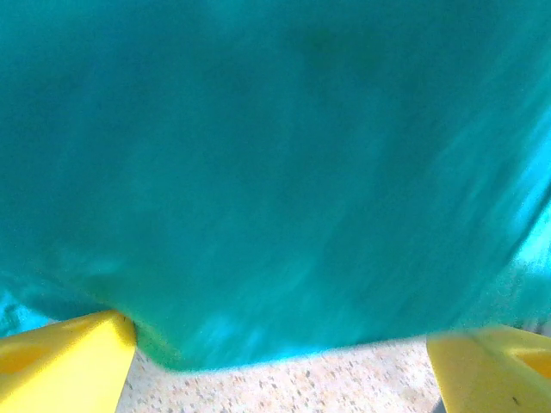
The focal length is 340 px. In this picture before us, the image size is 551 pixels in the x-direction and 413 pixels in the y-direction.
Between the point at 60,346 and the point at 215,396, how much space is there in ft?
0.667

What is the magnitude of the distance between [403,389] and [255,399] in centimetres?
15.4

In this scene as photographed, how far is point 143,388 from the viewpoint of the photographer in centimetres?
22.5

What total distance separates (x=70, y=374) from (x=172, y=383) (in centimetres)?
19.2

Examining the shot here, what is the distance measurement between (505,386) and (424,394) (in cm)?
31.8

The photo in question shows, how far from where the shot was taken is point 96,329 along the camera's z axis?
77mm

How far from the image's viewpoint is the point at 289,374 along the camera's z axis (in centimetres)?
27.6

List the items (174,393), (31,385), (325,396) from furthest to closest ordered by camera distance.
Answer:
(325,396)
(174,393)
(31,385)

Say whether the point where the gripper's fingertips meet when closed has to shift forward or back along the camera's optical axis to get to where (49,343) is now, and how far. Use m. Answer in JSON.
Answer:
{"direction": "back", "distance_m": 0.022}

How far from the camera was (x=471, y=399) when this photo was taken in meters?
0.074

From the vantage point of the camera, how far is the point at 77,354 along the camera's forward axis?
7.0 centimetres

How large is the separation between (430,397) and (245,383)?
19.5cm

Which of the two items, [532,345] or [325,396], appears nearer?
[532,345]

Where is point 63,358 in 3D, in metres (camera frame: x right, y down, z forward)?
(-0.042, 0.030, 0.066)

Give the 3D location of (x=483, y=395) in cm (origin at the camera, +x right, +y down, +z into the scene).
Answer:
(4.4, 4.0, 7.0)

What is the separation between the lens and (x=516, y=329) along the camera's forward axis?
7.7 cm

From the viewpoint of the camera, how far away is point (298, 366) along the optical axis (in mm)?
284

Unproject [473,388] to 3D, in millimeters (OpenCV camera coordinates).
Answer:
(44, 40, 73)

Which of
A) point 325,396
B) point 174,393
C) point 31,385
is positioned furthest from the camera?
point 325,396

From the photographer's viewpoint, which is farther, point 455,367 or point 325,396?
point 325,396

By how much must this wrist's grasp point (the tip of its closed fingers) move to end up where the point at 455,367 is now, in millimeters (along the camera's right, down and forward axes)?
(42, 5, -12)

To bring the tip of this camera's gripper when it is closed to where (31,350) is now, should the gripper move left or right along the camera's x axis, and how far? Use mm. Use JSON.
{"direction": "left", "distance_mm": 54}

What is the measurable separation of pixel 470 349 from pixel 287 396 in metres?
0.228

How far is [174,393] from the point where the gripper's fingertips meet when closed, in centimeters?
18.3

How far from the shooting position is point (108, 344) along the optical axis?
82mm

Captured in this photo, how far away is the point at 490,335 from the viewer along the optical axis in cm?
7.5

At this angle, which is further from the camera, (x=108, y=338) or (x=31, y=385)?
(x=108, y=338)
